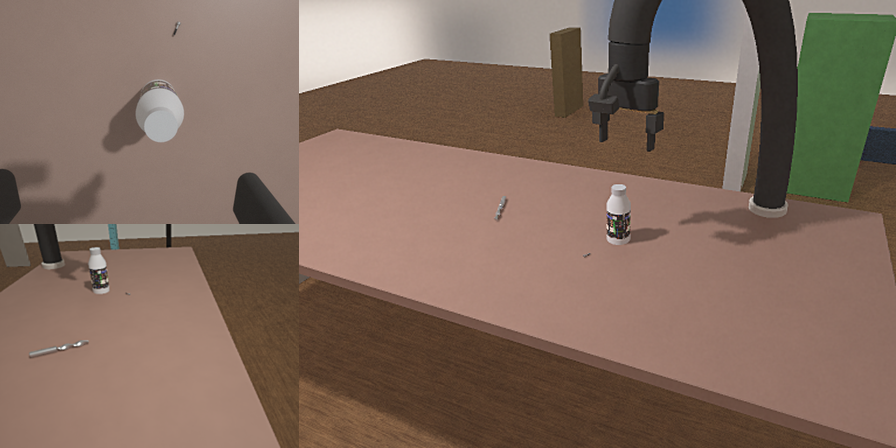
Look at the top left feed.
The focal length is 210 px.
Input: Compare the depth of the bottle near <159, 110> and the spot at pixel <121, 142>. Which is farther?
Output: It would be the spot at pixel <121, 142>.
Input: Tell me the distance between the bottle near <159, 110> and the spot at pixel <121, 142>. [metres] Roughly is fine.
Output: My estimate is 0.16 m.
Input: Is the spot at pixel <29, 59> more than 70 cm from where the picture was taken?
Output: No
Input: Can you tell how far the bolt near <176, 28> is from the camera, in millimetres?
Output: I'd estimate 284 mm.
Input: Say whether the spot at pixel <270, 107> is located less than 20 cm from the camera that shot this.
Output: No
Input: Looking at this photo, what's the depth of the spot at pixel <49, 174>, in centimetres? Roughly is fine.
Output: Somewhere near 35 cm.
